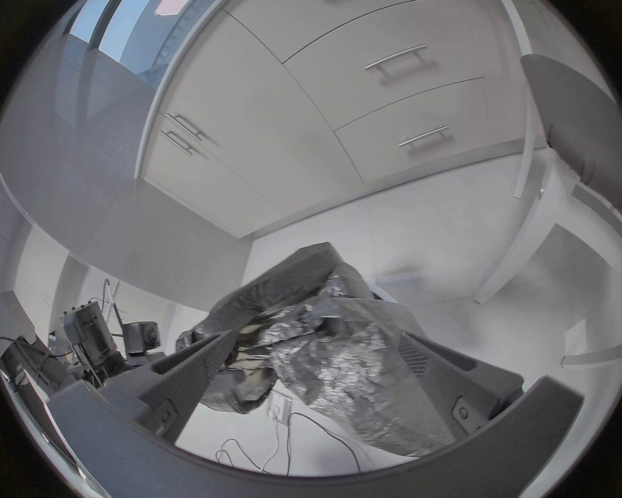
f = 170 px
am i right that the spot at pixel column 269, row 231 is further from camera than the spot at pixel column 288, row 160
Answer:
yes
am i right that the spot at pixel column 226, row 253 is further from camera than the spot at pixel column 170, row 170
Answer:
yes
am i right that the spot at pixel column 450, row 223 is further from camera than the spot at pixel column 275, row 206
Answer:
no
What's the range from the camera to the spot at pixel column 434, row 245?
Answer:
0.422 meters
Measure the straight-line distance from the spot at pixel column 434, row 245 to the spot at pixel column 269, row 231.
Answer:
0.794 meters
